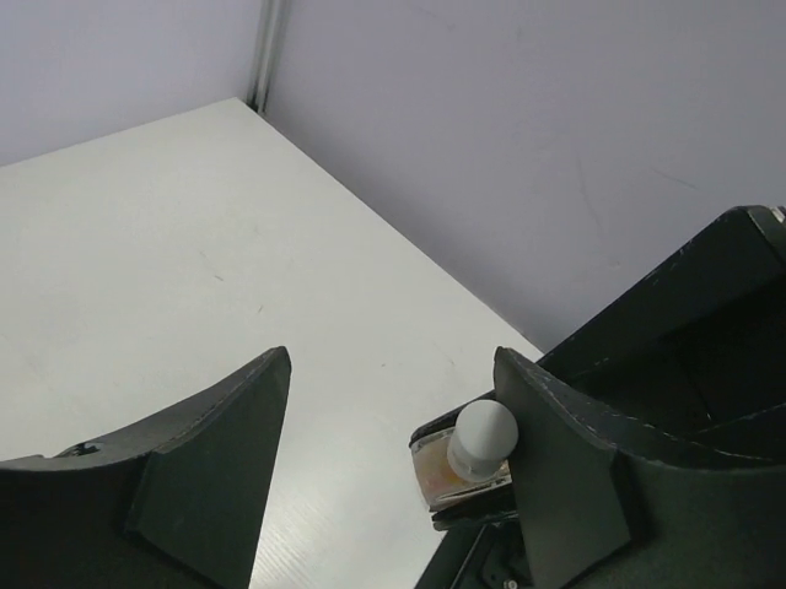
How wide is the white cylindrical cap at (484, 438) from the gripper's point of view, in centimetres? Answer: It measures about 1.5 centimetres.
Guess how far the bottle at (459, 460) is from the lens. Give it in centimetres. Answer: The depth is 13.3 centimetres.
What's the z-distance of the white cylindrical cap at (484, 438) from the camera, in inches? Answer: Depth: 5.0 inches.
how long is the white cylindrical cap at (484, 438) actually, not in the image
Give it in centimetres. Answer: That's around 2.3 centimetres.
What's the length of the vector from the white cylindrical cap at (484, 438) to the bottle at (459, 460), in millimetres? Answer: Just about 12 millimetres.
